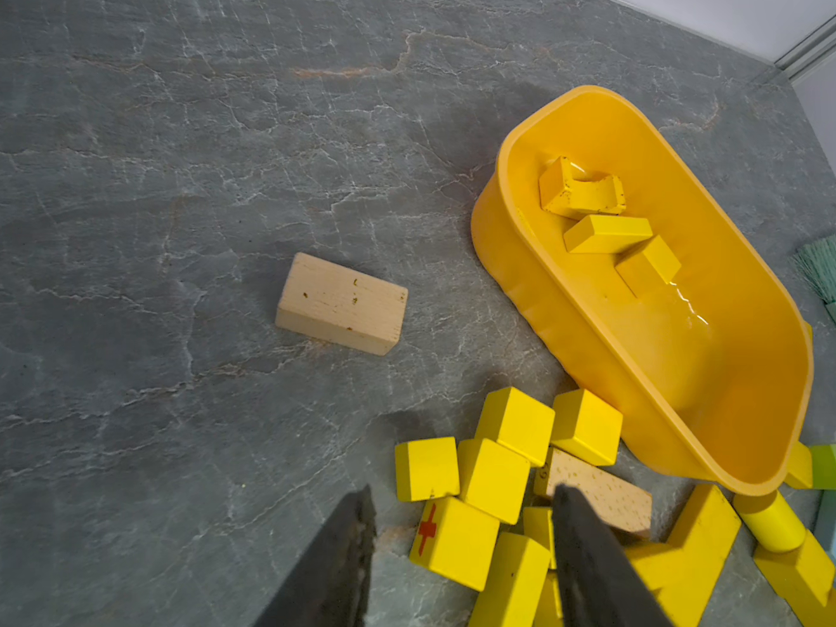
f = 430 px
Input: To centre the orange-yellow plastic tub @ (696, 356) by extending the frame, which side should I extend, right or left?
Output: right
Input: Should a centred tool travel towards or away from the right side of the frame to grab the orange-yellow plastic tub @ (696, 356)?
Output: towards
